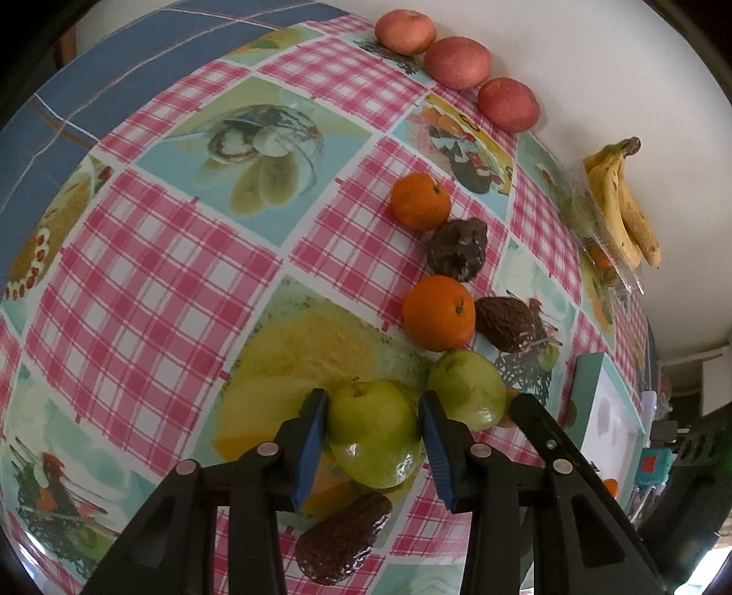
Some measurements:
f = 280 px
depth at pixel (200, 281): 114mm
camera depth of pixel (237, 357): 116mm
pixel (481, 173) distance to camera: 205mm
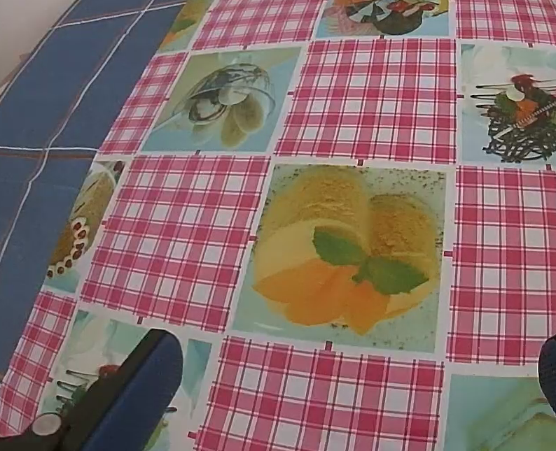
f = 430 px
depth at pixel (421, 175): 257mm
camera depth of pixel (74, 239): 317mm
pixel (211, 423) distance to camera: 218mm
